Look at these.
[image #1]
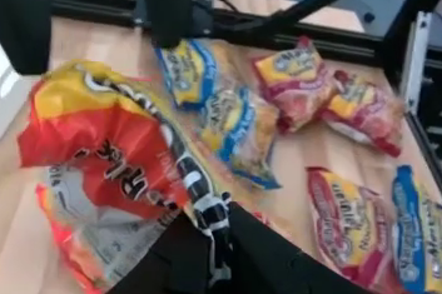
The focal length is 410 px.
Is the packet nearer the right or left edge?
right

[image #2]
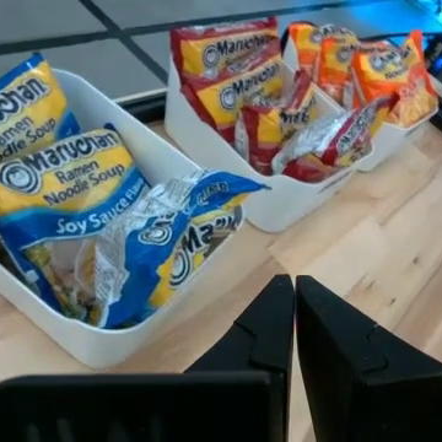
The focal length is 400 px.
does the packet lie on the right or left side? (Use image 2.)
left

